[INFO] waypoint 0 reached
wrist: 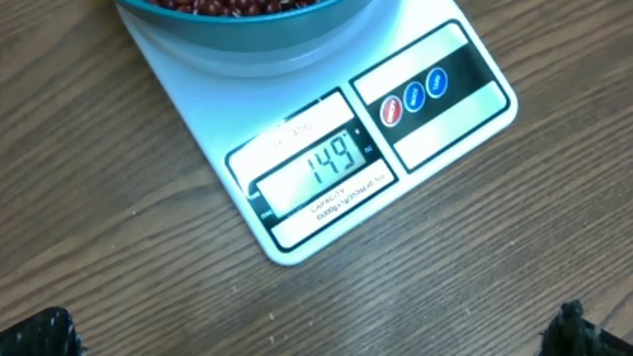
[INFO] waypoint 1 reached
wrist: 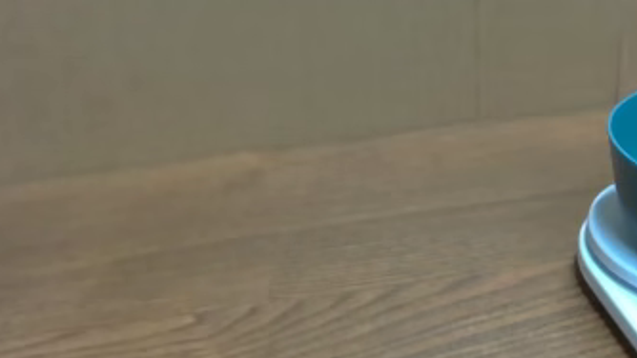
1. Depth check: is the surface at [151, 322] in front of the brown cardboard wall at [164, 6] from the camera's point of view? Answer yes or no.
Yes.
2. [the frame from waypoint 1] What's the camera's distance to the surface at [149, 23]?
The surface at [149, 23] sits 57.6 cm from the camera.
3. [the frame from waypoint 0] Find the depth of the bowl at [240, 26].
The range from the camera to the bowl at [240, 26] is 16.8 cm.
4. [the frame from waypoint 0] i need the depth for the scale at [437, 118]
In camera coordinates, the scale at [437, 118] has a depth of 24.8 cm.
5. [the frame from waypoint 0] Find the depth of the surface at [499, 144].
The camera depth at the surface at [499, 144] is 26.4 cm.
